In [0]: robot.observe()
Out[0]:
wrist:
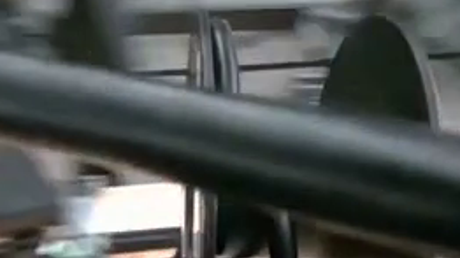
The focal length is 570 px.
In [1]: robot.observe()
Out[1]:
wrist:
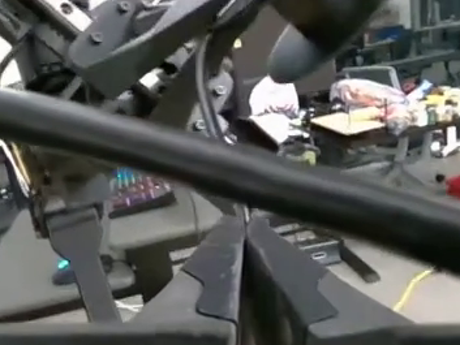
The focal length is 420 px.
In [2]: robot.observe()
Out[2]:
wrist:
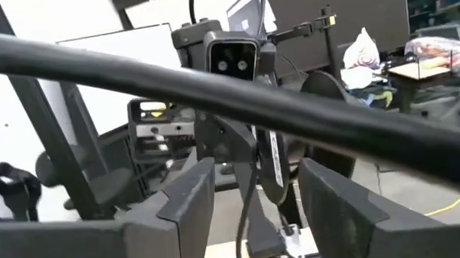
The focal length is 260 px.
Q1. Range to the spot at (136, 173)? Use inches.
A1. 110.6 in.

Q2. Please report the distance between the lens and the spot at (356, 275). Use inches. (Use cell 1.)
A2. 92.6 in.

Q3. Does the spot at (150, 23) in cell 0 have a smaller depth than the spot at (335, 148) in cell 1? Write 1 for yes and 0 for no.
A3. 1

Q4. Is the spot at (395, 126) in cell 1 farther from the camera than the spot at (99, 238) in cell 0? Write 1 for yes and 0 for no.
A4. 1

